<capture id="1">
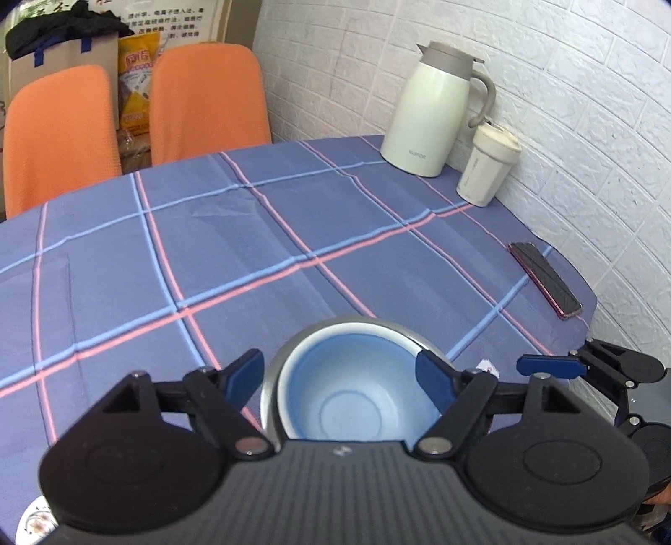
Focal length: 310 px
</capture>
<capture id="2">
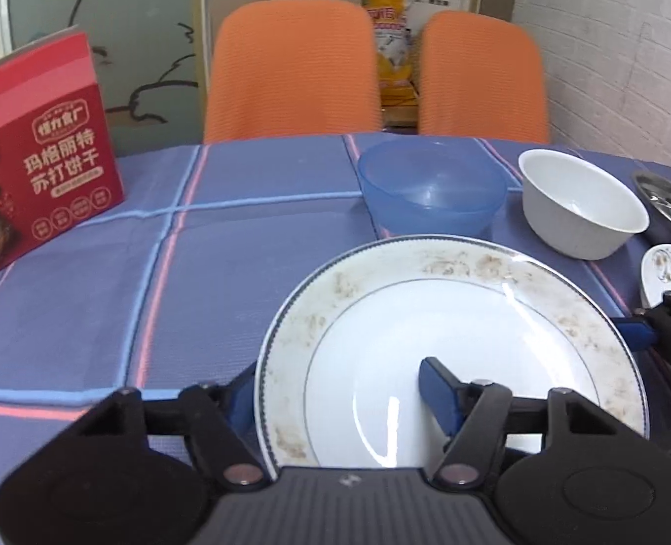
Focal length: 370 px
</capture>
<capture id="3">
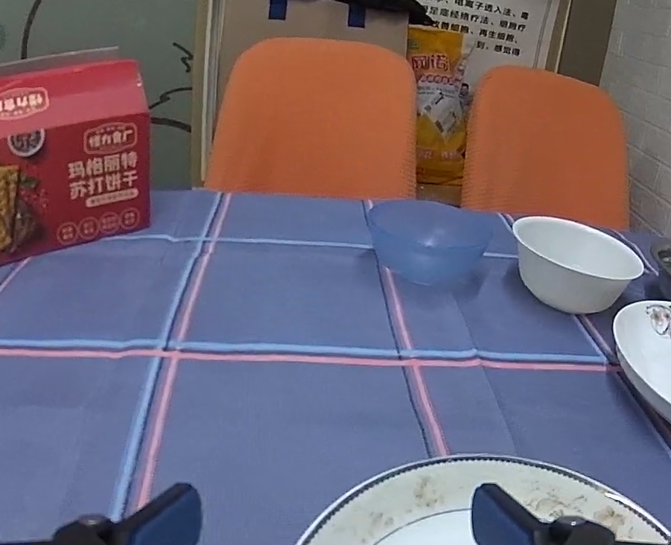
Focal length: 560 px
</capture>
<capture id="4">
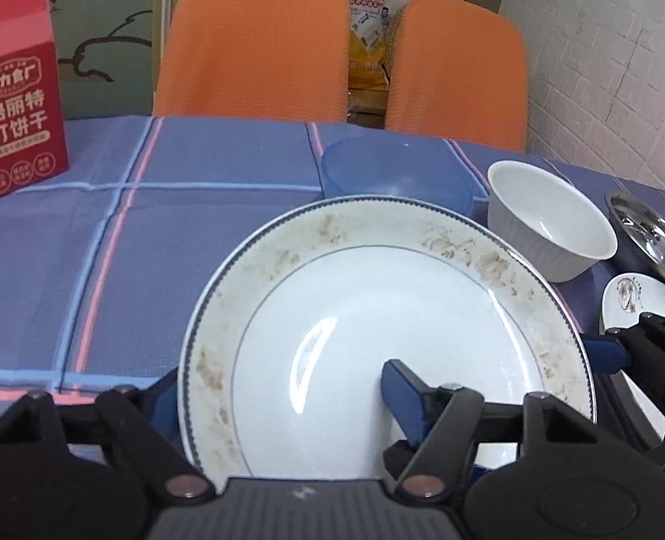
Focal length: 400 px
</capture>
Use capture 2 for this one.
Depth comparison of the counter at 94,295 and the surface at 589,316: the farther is the counter at 94,295.
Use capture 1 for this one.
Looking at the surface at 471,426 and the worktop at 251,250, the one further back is the worktop at 251,250.
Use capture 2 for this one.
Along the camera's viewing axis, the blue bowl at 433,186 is 27.6 centimeters out.
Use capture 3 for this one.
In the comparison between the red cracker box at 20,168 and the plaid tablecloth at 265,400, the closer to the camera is the plaid tablecloth.
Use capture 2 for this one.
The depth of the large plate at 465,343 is 17.3 centimeters.
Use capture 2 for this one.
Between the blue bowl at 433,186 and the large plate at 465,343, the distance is 14.6 centimeters.
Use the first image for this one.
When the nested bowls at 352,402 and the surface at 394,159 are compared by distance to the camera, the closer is the nested bowls at 352,402.
